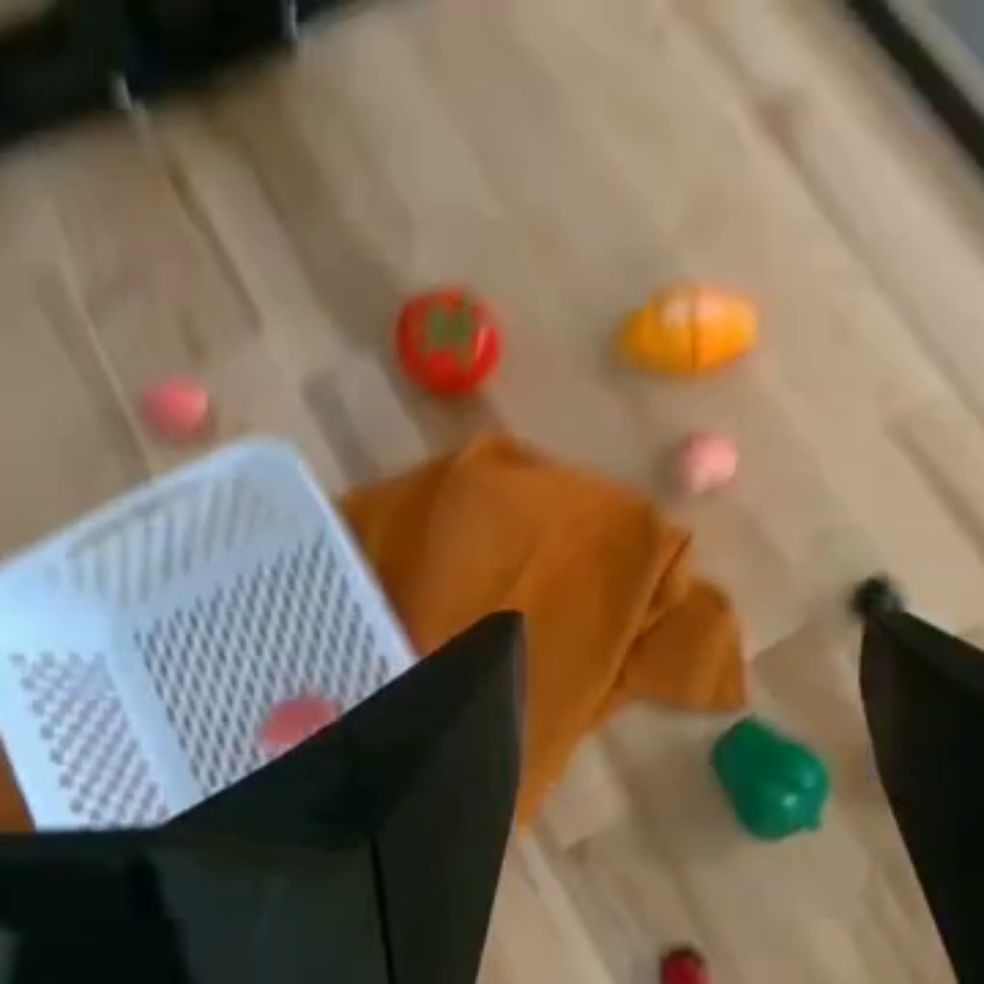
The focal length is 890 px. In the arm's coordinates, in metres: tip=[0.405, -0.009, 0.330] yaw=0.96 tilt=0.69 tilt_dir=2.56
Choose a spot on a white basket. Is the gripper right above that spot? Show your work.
White basket: at (195, 610)
Going straight down, the gripper lands at: (657, 755)
Offset right in the image ≈ -0.226 m
Offset up in the image ≈ 0.065 m
Image right, in the arm's axes = (cos(yaw), sin(yaw)) = (cos(0.96), sin(0.96)) = (0.574, 0.819)
Image up, in the arm's axes = (-sin(yaw), cos(yaw)) = (-0.819, 0.574)
Move = offset right × image right + offset up × image up = -0.226 × (0.574, 0.819) + 0.065 × (-0.819, 0.574) = (-0.183, -0.148) m
Goal = tip + move = (0.405, -0.009) + (-0.183, -0.148) = (0.222, -0.157) m
Distance to move = √((-0.183)² + (-0.148)²) = 0.235 m
Lined up (within 0.02 m)? 0.235 ≥ 0.02, so no
